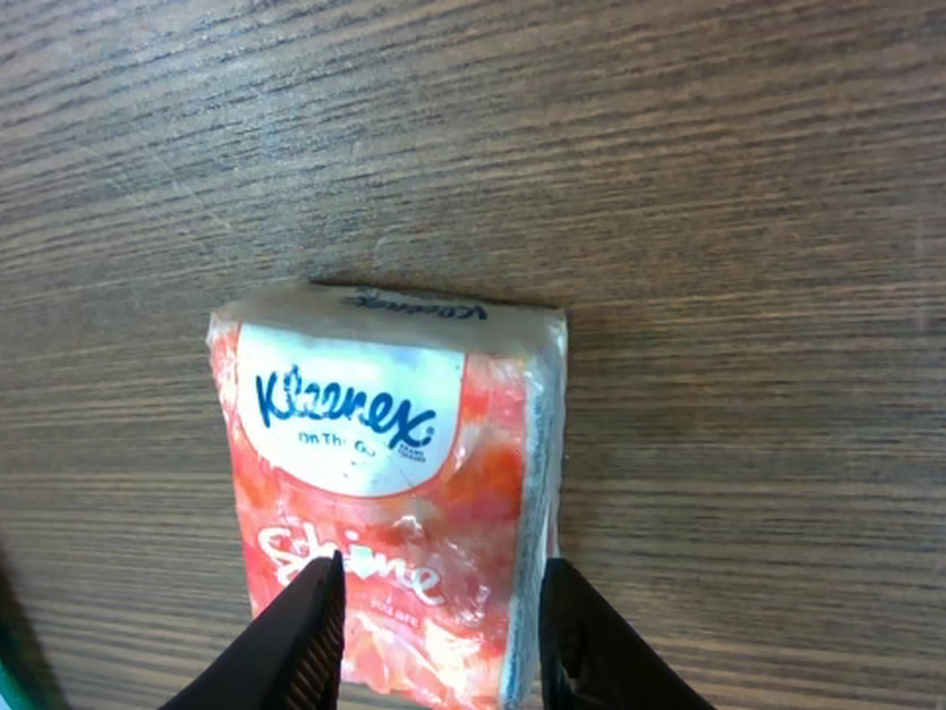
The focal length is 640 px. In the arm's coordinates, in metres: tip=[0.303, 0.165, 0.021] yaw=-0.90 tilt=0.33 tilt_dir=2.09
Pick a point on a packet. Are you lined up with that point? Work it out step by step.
Packet: at (393, 391)
Where the gripper would land: (450, 565)
Offset right in the image ≈ -0.008 m
Offset up in the image ≈ 0.028 m
Image right, in the arm's axes = (cos(yaw), sin(yaw)) = (cos(-0.90), sin(-0.90)) = (0.622, -0.783)
Image up, in the arm's axes = (-sin(yaw), cos(yaw)) = (0.783, 0.622)
Move = offset right · image right + offset up · image up = -0.008 · (0.622, -0.783) + 0.028 · (0.783, 0.622) = (0.017, 0.024) m
New position = tip + move = (0.303, 0.165) + (0.017, 0.024) = (0.320, 0.189) m
Distance to move = √(0.017² + 0.024²) = 0.029 m
Lined up (within 0.02 m)? 0.029 ≥ 0.02, so no
